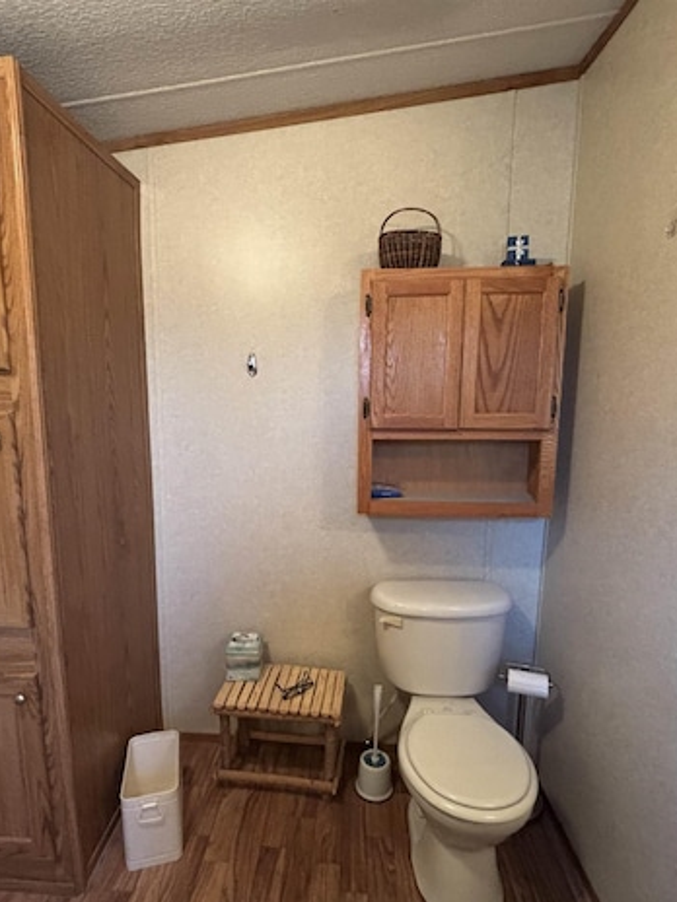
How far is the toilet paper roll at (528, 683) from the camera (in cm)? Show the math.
Edge pixels: (506, 680), (550, 686)
Actual span across the view ≈ 14.4 cm
Apparent span = √((550 - 506)² + (686 - 680)²) = 44 px
Focal length ≈ 480 px
Depth = focal length · actual span / apparent span = 480 · 14.4 / 44 = 157.1 cm
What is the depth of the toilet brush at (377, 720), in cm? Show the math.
Edge pixels: (377, 684), (377, 766)
Actual span across the view ≈ 30.2 cm
Apparent span = 766 - 684 = 82 px
Depth = focal length · actual span / apparent span = 480 · 30.2 / 82 = 176.8 cm
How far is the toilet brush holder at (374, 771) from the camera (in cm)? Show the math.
Edge pixels: (374, 747), (374, 803)
Actual span across the view ≈ 20.2 cm
Apparent span = 803 - 747 = 56 px
Depth = focal length · actual span / apparent span = 480 · 20.2 / 56 = 173.1 cm
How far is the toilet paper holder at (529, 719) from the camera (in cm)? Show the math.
Edge pixels: (533, 666), (533, 759)
Actual span across the view ≈ 35.2 cm
Apparent span = 759 - 666 = 93 px
Depth = focal length · actual span / apparent span = 480 · 35.2 / 93 = 181.7 cm
